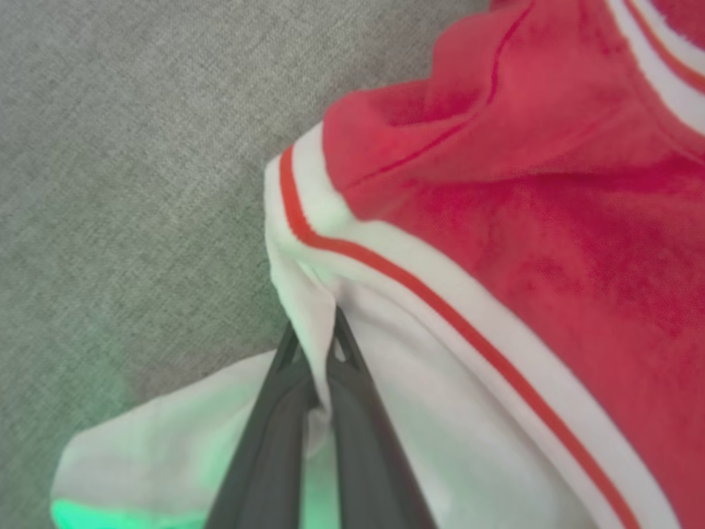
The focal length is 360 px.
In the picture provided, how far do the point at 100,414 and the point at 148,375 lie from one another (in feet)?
0.057

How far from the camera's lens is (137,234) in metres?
0.102

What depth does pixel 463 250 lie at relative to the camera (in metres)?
0.095

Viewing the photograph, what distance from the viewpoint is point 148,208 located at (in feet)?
0.338

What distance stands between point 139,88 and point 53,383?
3.65 inches

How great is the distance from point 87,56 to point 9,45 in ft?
0.095

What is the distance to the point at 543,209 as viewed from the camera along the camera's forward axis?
0.317 feet

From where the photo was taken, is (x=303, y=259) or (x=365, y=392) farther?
(x=303, y=259)

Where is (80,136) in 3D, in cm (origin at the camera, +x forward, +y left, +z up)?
(10.3, 8.4, 4.0)

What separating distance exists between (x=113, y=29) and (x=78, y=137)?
39 millimetres

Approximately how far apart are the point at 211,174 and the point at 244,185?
0.035 feet

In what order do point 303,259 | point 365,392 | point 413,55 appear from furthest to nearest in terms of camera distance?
point 413,55
point 303,259
point 365,392

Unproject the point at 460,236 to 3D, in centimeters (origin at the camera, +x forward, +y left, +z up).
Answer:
(9.5, -2.8, 0.7)

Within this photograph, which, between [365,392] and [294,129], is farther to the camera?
[294,129]

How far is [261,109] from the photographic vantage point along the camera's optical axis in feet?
0.359

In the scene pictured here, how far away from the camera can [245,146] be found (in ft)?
0.353

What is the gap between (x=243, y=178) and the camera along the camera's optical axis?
10.7 centimetres

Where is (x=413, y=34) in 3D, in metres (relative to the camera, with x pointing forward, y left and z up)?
(0.118, -0.020, 0.076)

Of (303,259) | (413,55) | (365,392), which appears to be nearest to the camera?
(365,392)

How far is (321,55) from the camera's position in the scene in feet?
0.372

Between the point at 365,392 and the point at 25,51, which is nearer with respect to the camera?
the point at 365,392

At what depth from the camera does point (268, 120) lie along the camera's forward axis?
4.30 inches

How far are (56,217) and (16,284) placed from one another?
0.075 ft
